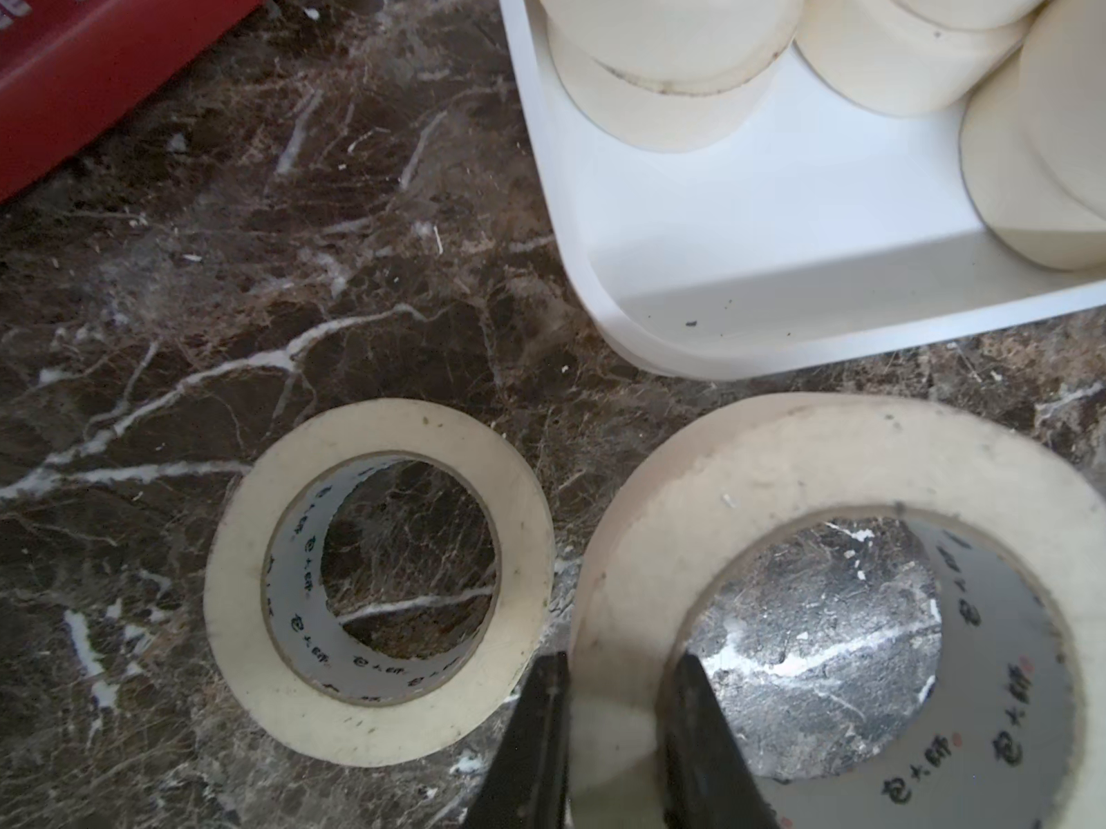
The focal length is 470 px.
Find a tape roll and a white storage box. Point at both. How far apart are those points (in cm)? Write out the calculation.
Tape roll: at (354, 706), depth ≈ 15.7 cm
White storage box: at (797, 246), depth ≈ 22.8 cm
Gap in the image plane ≈ 24.5 cm
Depth gap = 22.8 - 15.7 = 7.1 cm
Total distance = √(gap in the image plane² + depth gap²) = √(24.5² + 7.1²) = 25.5 cm
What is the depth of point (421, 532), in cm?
19.8
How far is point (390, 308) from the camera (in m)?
0.208
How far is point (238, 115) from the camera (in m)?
0.210
